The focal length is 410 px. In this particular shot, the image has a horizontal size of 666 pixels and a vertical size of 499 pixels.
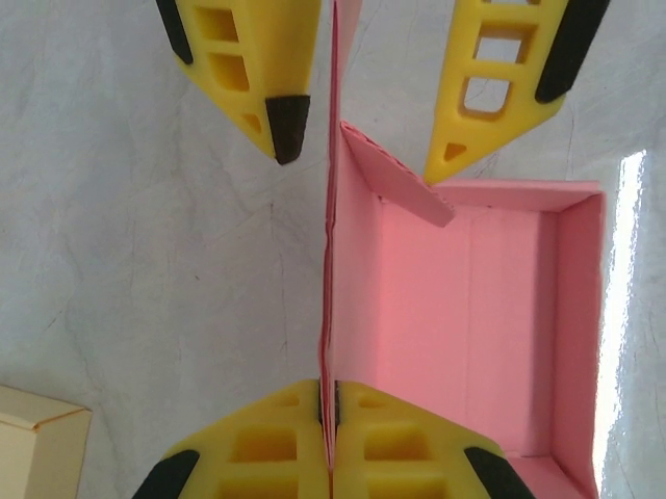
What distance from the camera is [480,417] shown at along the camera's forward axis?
0.768ft

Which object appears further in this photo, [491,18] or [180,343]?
[180,343]

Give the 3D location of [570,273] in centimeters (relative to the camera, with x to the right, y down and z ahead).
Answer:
(13.1, 1.2, 21.8)

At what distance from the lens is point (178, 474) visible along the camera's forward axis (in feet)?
0.184

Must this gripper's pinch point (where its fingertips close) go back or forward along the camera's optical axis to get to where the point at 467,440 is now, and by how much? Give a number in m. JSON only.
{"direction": "back", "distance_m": 0.029}

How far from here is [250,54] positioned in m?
0.100

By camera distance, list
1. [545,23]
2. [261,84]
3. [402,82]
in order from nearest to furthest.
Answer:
[545,23], [261,84], [402,82]

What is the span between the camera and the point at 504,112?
8.9 centimetres

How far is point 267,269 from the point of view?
0.285 m

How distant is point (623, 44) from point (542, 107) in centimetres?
23.6

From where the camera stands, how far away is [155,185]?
1.018ft

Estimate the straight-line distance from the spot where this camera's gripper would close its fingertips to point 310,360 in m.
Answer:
0.184

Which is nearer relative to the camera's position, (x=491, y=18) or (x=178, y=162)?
(x=491, y=18)

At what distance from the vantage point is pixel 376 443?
0.070 metres

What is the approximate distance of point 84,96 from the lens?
1.092ft

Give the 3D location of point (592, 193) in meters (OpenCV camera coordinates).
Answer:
(0.128, -0.027, 0.195)

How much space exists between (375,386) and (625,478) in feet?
0.487

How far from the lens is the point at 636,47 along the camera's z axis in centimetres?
24.8

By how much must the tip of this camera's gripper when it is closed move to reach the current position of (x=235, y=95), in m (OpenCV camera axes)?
(-0.025, -0.077, 0.017)

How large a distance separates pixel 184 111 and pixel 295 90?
222mm

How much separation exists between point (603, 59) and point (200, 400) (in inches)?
13.62

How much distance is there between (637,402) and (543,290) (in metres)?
0.082

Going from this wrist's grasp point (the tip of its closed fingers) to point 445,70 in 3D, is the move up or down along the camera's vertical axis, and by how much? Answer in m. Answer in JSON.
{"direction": "up", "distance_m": 0.073}

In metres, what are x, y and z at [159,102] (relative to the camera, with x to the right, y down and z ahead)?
(-0.131, -0.116, 0.317)

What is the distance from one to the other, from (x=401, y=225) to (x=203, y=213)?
0.146m

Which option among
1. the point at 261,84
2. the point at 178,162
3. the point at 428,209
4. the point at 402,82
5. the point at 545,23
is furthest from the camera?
the point at 178,162

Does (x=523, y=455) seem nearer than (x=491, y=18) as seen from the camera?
No
